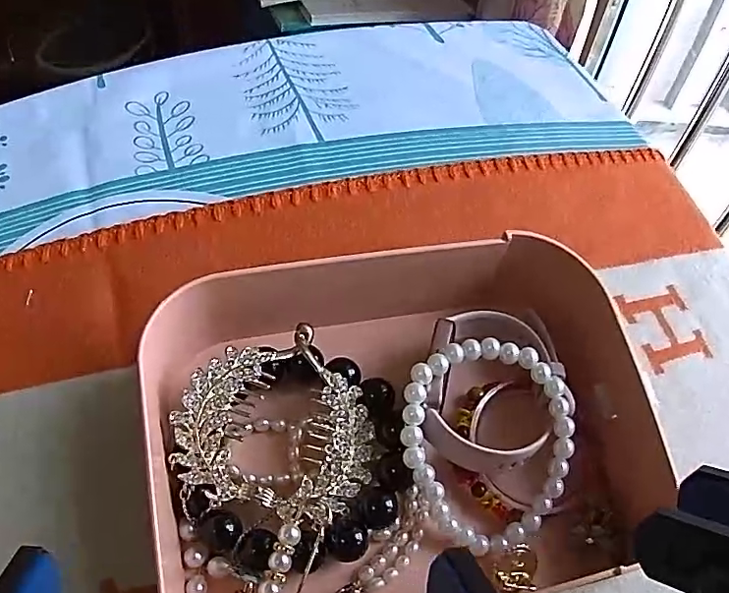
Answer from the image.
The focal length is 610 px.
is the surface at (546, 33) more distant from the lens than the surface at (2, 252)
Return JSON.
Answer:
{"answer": true}
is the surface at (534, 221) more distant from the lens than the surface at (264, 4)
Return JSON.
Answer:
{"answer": false}
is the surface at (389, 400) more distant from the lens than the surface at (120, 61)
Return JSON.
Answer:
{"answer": false}
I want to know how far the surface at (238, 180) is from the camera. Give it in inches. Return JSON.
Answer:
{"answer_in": 11.7}
